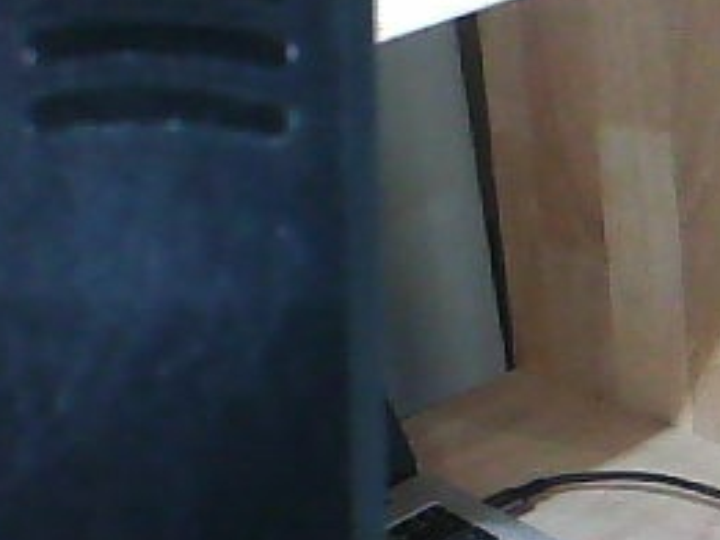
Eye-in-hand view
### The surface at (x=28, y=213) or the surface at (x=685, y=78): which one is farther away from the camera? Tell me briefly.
The surface at (x=685, y=78), I'd say.

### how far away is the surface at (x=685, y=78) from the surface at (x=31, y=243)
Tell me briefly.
Around 26.8 inches, point to point.

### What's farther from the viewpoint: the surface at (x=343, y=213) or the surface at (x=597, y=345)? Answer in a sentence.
It's the surface at (x=597, y=345).

